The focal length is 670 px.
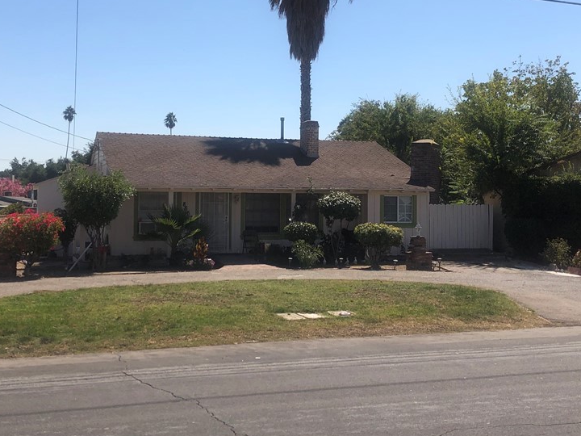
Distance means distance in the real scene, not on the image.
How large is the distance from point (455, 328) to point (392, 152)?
26.7 meters

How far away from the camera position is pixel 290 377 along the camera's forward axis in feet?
26.3

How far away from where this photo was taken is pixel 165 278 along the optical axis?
56.3 feet

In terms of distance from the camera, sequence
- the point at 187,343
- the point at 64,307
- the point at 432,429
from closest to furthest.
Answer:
the point at 432,429, the point at 187,343, the point at 64,307

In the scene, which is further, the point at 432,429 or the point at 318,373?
the point at 318,373

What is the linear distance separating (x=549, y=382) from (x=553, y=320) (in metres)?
5.27

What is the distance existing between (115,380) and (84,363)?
118 cm

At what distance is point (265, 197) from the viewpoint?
925 inches

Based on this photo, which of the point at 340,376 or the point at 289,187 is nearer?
the point at 340,376

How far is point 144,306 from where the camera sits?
12.7 m

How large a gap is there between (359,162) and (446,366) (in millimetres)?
18120

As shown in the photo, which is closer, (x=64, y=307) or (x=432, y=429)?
(x=432, y=429)

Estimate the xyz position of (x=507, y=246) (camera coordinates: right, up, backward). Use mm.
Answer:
(7792, -1018, -24597)

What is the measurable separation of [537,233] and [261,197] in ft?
30.5

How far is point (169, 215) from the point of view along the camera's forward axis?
19.9 m

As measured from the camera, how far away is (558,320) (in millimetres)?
12847

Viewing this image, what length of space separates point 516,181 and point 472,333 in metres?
13.8

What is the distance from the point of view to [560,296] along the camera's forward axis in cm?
1526

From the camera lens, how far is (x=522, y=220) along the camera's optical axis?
2325 cm

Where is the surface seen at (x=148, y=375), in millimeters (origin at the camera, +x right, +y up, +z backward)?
(-1706, -1875, -8036)

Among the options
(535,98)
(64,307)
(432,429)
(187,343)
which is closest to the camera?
(432,429)

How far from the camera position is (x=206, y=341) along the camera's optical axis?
33.5ft

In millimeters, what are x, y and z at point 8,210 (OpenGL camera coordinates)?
(-10548, 282, -24642)
